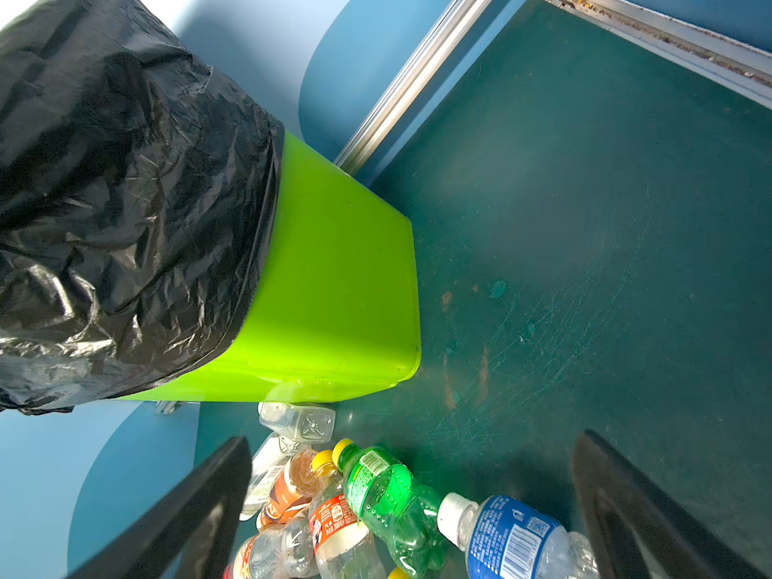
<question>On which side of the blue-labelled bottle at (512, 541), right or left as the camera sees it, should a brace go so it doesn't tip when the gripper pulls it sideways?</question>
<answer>Left.</answer>
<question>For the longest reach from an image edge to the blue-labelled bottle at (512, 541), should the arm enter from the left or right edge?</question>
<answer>Left.</answer>
